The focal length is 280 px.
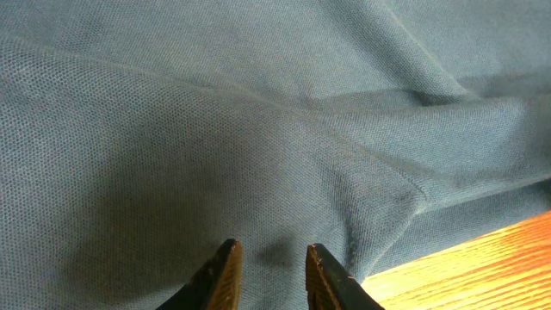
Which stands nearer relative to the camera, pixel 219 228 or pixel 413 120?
pixel 219 228

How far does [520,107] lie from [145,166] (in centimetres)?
19.7

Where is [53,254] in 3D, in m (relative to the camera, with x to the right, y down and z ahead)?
(-0.081, 0.036, 0.101)

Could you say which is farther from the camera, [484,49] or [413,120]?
[484,49]

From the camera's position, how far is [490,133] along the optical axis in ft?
0.50

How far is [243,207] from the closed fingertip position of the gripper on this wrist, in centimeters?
3.2

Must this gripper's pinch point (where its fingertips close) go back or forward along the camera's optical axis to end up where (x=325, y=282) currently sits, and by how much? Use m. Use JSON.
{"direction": "back", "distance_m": 0.027}

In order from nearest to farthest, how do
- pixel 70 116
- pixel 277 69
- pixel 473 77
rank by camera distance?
1. pixel 70 116
2. pixel 277 69
3. pixel 473 77

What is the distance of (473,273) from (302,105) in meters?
0.15

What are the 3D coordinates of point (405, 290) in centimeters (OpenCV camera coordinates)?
(7.6, 7.9, 16.3)

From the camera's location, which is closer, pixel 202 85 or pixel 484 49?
pixel 202 85

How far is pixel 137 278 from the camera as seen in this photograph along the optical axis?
11.0 cm

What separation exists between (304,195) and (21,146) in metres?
0.11

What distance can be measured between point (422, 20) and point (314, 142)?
0.11m

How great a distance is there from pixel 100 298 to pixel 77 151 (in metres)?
0.06

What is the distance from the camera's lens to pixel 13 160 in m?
0.10

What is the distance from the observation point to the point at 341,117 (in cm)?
13.5

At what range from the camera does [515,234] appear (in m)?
0.18

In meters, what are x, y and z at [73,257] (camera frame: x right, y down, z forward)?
(-0.076, 0.038, 0.103)

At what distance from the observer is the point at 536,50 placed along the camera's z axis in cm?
18.6

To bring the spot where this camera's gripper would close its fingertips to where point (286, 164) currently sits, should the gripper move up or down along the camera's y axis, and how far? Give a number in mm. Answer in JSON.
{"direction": "up", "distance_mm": 30}

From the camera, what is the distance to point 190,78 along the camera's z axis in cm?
13.2

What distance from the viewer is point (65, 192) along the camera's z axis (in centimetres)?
10.3

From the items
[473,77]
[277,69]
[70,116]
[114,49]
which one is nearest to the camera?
[70,116]

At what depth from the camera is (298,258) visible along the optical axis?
0.415 ft

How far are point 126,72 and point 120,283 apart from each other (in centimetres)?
8.2

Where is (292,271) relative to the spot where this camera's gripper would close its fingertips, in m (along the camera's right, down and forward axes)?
(0.008, 0.018, 0.030)
